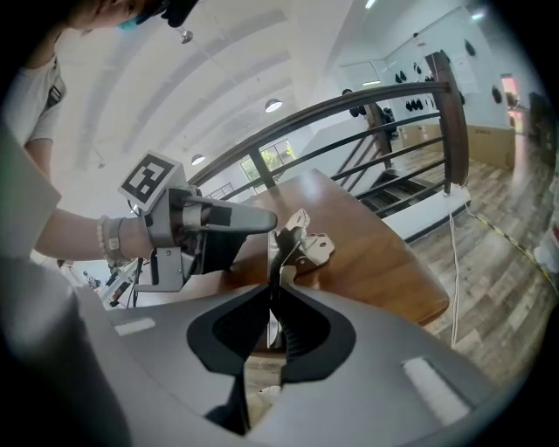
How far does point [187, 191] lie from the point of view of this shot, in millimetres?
About 125 millimetres
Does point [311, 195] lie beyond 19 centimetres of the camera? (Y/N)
Y
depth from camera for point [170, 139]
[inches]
About 136.7 inches
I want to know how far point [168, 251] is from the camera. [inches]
About 4.8 inches
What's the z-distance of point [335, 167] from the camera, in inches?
About 76.7 inches
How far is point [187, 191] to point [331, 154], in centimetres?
About 227.0 centimetres
